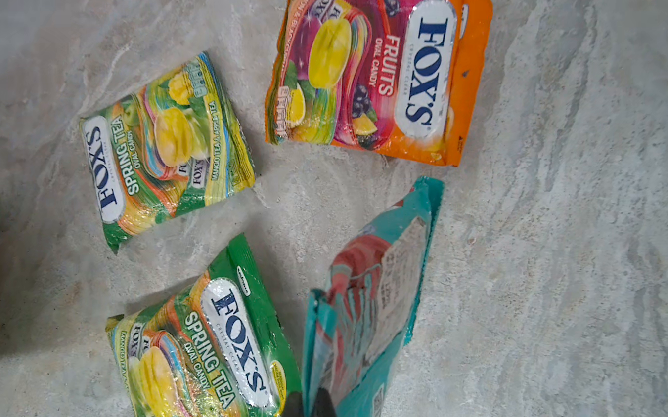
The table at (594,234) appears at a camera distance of 24.7 cm.
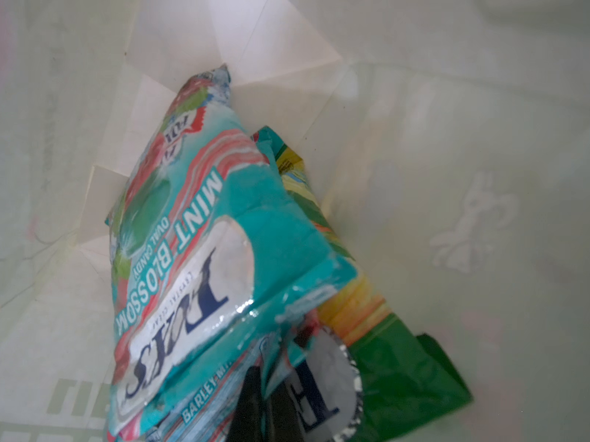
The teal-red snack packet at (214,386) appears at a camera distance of 7.7 cm.
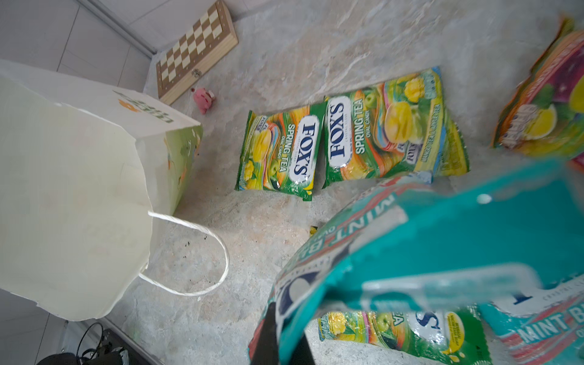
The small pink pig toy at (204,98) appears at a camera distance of 43.9 cm.
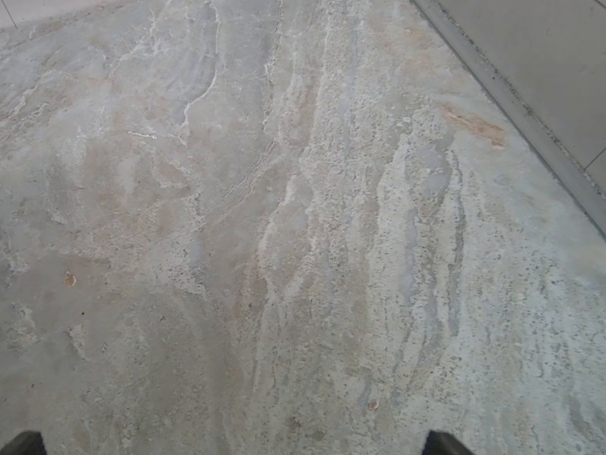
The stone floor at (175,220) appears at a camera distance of 26.5 cm.
